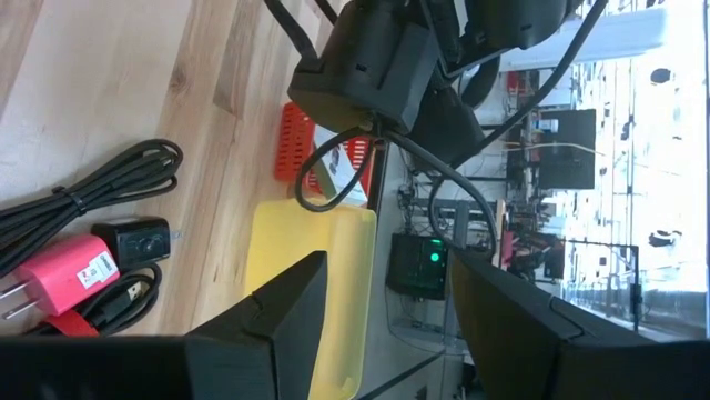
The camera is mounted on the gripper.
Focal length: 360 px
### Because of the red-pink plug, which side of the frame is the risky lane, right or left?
left

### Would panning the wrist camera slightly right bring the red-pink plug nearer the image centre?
no

